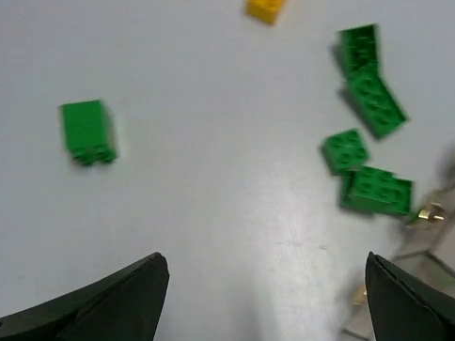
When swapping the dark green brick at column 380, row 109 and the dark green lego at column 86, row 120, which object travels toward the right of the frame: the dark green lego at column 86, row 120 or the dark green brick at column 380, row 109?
the dark green lego
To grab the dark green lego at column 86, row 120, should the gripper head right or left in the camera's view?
left
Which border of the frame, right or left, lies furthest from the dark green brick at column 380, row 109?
left
